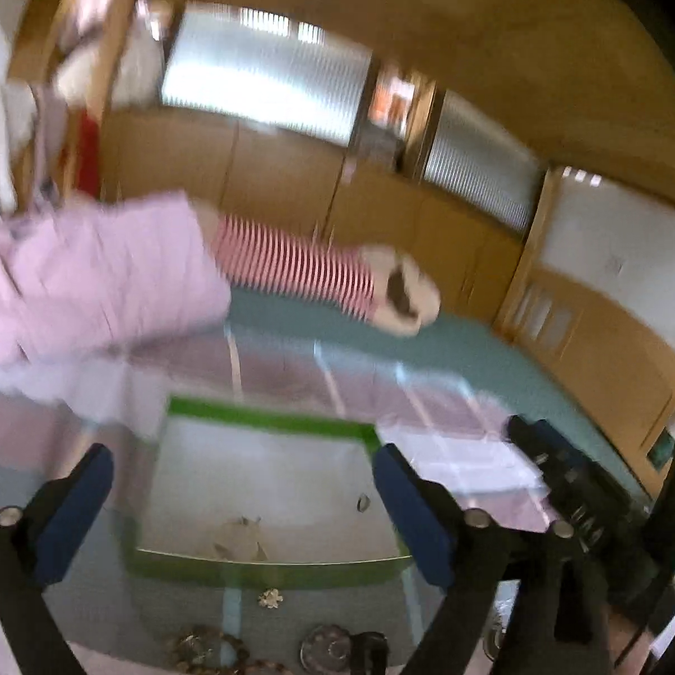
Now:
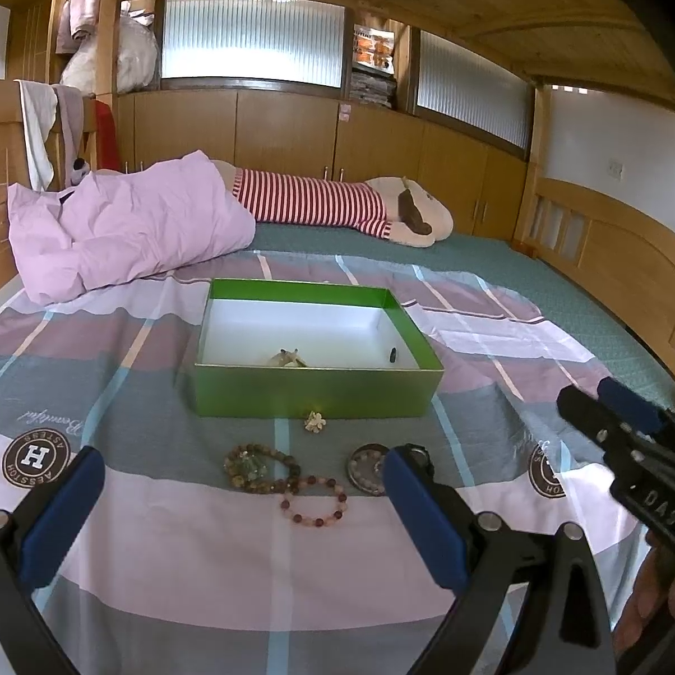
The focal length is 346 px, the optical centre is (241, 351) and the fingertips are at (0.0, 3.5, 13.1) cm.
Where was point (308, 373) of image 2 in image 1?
[267, 566]
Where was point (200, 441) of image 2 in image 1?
[141, 613]
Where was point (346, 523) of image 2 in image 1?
out of view
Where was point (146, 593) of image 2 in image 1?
out of view
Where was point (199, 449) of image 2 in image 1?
[140, 622]
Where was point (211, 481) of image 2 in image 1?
[153, 660]
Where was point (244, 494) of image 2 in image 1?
out of view
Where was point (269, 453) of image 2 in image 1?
[216, 634]
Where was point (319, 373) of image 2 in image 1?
[278, 566]
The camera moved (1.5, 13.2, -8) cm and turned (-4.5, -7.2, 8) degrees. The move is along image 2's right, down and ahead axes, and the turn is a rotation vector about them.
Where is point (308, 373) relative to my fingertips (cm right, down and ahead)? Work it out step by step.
Same point in image 1: (267, 566)
Lens distortion: too large to triangulate
Depth by eye ≈ 33.3 cm
Right of the camera = (x - centre x) × depth / focal length = (308 - 241) × 33.3 / 346 = 6.4 cm
Down from the camera = (y - centre y) × depth / focal length = (373 - 351) × 33.3 / 346 = 2.1 cm
From the fingertips = (right, down, depth) - fingertips = (6.4, 2.1, 33.3) - (0.0, 3.5, 13.1) = (6.4, -1.4, 20.2) cm
Would closing now pinch that exact spot? no
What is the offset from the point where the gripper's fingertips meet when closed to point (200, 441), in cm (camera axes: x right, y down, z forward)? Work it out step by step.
Same point in image 1: (141, 613)
Lens distortion: too large to triangulate
Depth by eye ≈ 34.0 cm
Right of the camera ≈ -4.2 cm
Down from the camera ≈ 9.1 cm
From the fingertips = (right, down, depth) - fingertips = (-4.2, 9.1, 34.0) - (0.0, 3.5, 13.1) = (-4.2, 5.6, 20.9) cm
Would closing now pinch that exact spot? no
